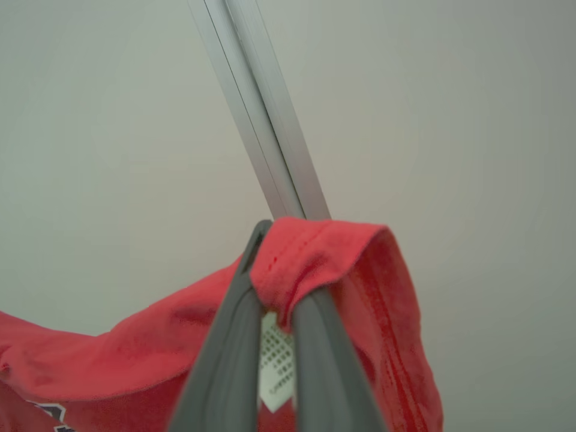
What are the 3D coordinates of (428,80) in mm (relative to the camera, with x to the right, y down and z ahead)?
(142, -137, 294)

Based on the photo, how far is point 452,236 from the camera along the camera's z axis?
13.22 inches

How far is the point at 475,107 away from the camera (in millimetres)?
291

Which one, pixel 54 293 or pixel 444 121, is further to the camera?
pixel 54 293

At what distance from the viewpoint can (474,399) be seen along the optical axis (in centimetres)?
39.7

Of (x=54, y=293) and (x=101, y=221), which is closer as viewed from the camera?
(x=101, y=221)

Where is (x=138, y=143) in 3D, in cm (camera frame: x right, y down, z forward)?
(-21.0, -10.3, 40.2)

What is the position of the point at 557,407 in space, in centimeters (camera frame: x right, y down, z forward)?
(35.1, 24.9, 36.9)

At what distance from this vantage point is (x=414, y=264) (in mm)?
357

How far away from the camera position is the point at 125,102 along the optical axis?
387 millimetres

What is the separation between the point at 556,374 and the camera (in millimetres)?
356

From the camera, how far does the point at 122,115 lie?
0.395 m

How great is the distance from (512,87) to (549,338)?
294 millimetres

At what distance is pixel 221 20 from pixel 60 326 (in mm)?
653

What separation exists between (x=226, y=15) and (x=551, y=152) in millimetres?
370

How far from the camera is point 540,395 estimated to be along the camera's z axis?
370mm

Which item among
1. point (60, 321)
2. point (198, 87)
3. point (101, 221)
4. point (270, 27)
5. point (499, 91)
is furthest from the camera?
point (60, 321)

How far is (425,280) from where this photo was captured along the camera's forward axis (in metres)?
0.360

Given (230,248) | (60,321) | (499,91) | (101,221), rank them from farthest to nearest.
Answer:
(60,321), (101,221), (230,248), (499,91)

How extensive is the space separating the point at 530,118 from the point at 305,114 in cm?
22.5

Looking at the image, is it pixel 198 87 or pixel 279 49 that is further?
pixel 198 87

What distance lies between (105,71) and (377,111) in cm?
35.7

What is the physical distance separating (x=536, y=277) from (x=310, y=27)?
0.371 m
